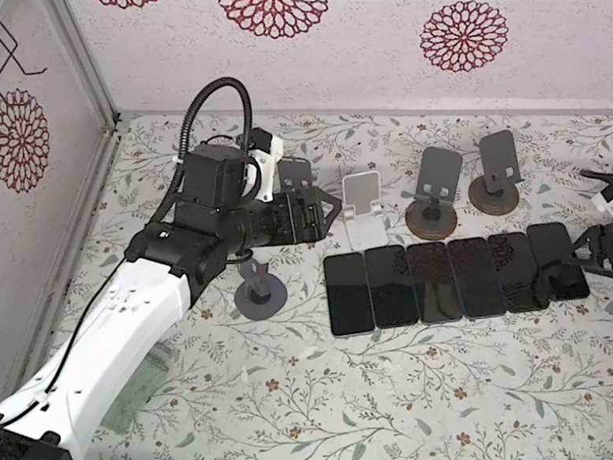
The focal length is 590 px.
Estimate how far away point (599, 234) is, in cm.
91.5
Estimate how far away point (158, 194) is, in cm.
110.8
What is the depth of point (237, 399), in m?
0.87
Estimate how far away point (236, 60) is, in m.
1.19
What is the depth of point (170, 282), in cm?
53.8
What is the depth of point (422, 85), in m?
1.24
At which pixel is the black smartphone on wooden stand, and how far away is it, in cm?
(390, 278), 100.0 cm
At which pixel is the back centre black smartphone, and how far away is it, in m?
(354, 315), 0.948 m
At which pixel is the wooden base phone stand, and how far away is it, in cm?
(432, 215), 106.1 cm
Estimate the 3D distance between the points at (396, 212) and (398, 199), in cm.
3.3
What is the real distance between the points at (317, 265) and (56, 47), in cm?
63.4
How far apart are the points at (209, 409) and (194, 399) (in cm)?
2.8
